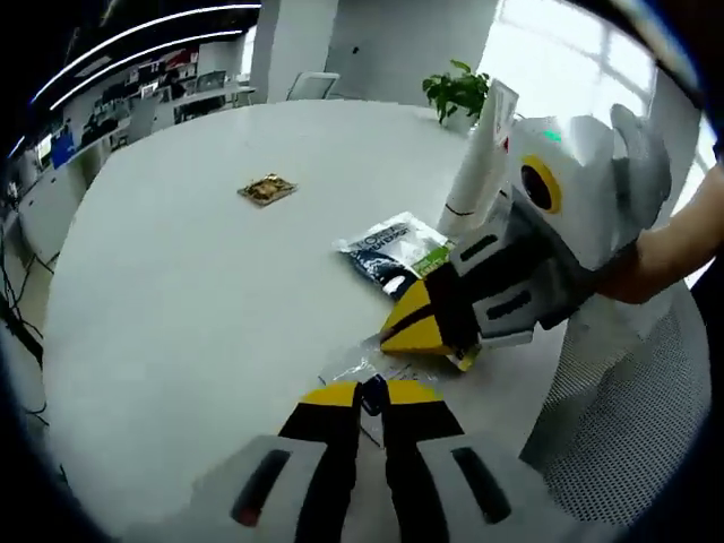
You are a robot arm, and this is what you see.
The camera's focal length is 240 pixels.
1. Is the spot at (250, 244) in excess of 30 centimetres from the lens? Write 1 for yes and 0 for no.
0
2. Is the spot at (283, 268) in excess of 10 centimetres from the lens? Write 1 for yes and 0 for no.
1
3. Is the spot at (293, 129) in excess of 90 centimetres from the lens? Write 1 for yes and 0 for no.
0
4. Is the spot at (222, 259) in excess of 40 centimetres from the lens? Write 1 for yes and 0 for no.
0
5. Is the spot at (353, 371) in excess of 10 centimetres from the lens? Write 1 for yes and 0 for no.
1
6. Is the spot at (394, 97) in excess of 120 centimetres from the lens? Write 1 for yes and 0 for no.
1
